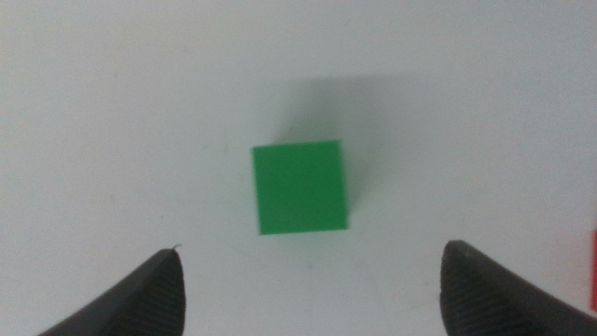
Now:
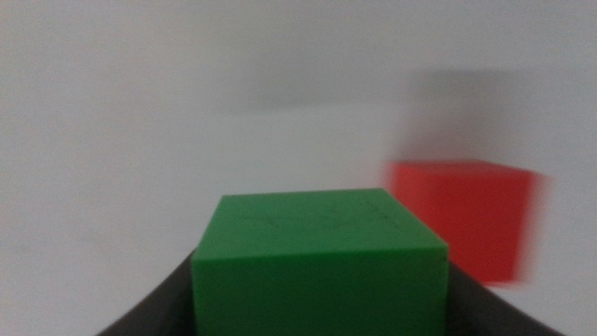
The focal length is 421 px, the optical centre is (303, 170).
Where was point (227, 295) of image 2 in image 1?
moved
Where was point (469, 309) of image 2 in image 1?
on the gripper
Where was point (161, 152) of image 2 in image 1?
[420, 204]
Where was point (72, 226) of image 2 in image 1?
[349, 253]
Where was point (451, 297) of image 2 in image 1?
on the gripper
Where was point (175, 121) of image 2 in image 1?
[433, 183]
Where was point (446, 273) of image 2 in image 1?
on the gripper
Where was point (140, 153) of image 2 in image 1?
[404, 204]
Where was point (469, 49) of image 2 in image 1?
out of view
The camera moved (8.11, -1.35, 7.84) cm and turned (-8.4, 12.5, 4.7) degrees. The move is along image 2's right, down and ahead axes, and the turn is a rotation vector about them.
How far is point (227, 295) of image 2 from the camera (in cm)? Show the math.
Same point in image 1: it moved, so can't triangulate
Estimated depth ≈ 8.9 cm
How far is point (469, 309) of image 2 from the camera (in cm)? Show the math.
Same point in image 1: it moves with the camera, so can't triangulate
Estimated depth ≈ 8.1 cm
